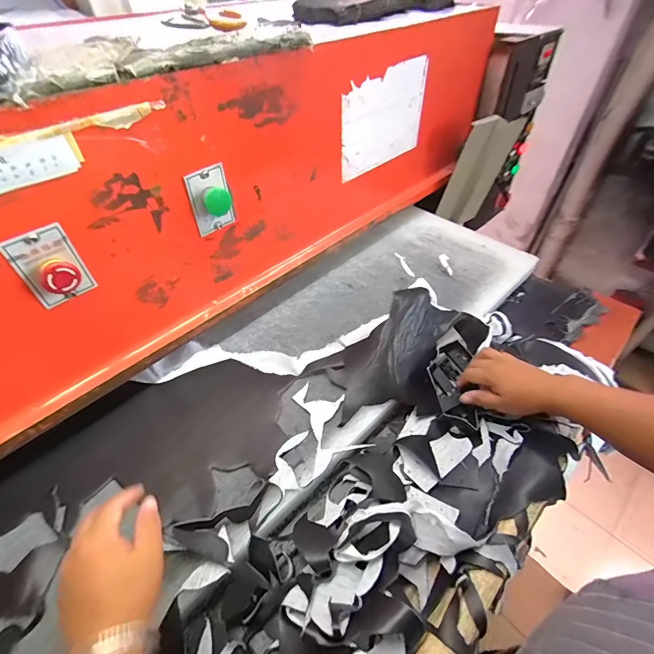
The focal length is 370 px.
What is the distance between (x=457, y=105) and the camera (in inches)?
32.91

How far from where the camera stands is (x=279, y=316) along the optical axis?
2.285ft

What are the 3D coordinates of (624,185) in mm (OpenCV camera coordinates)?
(1385, -658, 1699)

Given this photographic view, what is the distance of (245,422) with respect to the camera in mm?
539

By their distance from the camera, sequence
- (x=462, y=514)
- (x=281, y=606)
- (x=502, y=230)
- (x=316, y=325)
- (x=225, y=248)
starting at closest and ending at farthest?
(x=281, y=606)
(x=462, y=514)
(x=225, y=248)
(x=316, y=325)
(x=502, y=230)

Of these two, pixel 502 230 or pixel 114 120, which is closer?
pixel 114 120

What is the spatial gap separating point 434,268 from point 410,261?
5.5 centimetres

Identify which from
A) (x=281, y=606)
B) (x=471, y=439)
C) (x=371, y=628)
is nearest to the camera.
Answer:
(x=371, y=628)

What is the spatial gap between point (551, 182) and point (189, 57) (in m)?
1.801

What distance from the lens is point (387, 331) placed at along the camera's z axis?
60.1 centimetres

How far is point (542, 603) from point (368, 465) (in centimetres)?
102.4

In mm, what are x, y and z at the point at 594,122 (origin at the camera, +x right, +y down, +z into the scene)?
(1063, -813, 1452)

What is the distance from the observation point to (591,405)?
0.443m

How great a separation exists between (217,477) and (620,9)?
1.621 m

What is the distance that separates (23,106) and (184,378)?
390 millimetres

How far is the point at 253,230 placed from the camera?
1.957ft

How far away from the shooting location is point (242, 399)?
0.565 metres

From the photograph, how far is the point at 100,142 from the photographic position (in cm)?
38.8

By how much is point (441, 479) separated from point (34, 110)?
604 millimetres

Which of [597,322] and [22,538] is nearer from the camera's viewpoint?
[22,538]

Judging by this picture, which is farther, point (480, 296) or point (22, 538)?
point (480, 296)

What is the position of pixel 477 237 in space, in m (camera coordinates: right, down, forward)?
(0.355, -0.210, 0.860)

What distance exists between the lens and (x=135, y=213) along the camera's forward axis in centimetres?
45.2
